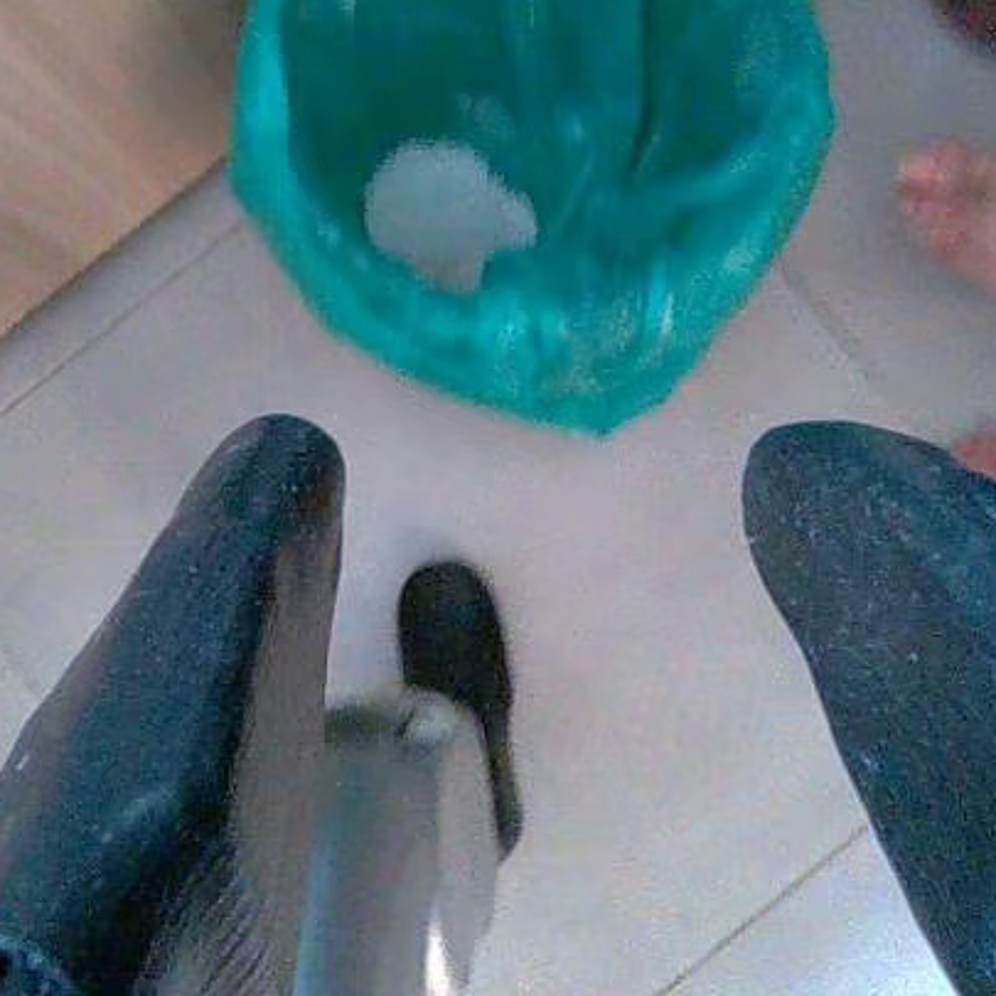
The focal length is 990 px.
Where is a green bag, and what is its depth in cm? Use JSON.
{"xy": [529, 131], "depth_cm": 61.0}
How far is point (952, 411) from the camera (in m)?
0.656
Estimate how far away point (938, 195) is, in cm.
56.4
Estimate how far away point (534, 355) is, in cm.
48.1
